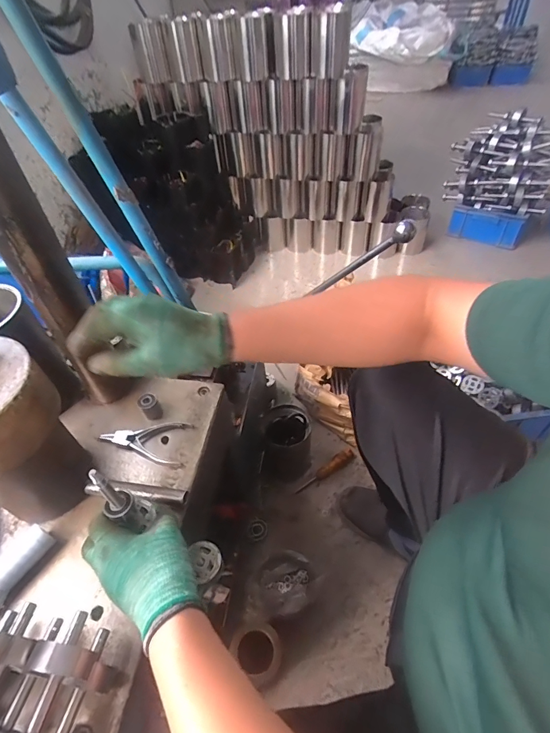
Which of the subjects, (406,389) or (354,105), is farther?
(354,105)

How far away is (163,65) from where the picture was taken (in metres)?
1.359

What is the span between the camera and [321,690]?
2.326ft

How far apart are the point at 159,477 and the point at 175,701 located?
0.894ft

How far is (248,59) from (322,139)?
14.01 inches

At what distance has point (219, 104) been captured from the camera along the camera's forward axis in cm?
141.0

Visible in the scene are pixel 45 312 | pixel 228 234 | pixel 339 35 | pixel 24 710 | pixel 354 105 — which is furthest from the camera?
pixel 228 234

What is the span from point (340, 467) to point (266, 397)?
30.5 centimetres

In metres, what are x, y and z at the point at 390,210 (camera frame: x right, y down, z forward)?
(0.475, -0.641, 1.582)

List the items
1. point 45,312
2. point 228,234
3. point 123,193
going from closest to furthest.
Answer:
1. point 45,312
2. point 123,193
3. point 228,234

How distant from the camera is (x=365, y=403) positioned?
0.532 meters

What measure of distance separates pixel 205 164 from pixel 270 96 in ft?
1.090

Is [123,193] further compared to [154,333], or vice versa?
[123,193]

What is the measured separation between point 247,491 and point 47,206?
1112 millimetres

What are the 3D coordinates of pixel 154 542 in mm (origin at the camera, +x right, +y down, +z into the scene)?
(-120, 176, 383)

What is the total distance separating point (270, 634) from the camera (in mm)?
664

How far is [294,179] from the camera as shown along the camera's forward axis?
151.2 cm

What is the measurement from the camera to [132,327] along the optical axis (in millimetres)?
375

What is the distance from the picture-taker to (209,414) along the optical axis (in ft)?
1.984

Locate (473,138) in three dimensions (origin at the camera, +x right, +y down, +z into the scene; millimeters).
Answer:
(752, -862, 1455)

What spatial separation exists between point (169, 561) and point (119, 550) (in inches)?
2.25

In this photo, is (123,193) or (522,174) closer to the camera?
(123,193)

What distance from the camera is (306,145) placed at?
4.606 ft
